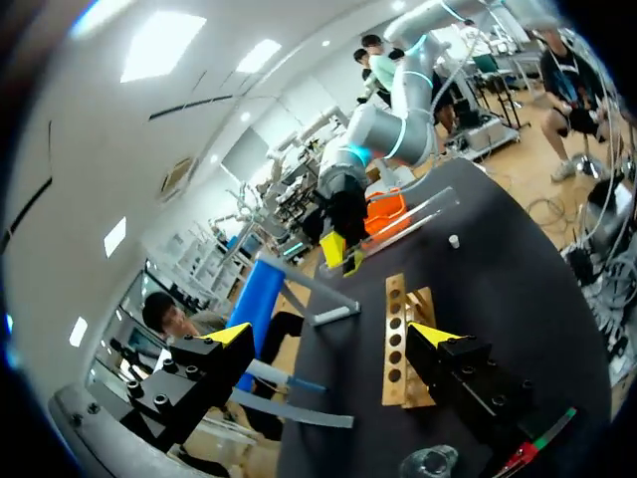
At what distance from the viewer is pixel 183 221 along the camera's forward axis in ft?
13.882

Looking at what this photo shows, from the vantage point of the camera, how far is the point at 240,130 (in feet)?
14.684

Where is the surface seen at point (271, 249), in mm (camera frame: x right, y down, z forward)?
(-1059, 4, 3821)

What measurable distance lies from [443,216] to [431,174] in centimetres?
26.4

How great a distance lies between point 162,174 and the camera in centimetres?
264.9

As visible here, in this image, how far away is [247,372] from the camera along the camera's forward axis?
0.278 metres

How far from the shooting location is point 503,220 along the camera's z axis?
36.4 cm

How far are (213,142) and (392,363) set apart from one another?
4.630 m

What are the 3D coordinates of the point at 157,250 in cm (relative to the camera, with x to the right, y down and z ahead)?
(-374.0, 2.5, 352.3)

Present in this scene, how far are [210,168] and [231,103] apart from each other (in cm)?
273.4

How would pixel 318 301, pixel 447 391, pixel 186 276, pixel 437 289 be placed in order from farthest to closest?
pixel 186 276 → pixel 318 301 → pixel 437 289 → pixel 447 391

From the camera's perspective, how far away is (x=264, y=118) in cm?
459.8

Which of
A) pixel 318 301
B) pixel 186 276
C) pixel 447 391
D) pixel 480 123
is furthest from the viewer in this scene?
pixel 186 276

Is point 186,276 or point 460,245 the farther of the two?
point 186,276

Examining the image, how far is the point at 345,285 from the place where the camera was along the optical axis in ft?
2.052

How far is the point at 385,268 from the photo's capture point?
0.557m

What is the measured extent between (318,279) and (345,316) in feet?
0.805

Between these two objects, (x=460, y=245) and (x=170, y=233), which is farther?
(x=170, y=233)

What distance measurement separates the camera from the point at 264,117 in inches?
180.09

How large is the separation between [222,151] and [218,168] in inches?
45.88

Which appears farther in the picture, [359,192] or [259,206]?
[259,206]

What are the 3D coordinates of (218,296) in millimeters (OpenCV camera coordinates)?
(-2353, 1005, 4016)

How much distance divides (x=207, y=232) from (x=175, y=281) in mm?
1438
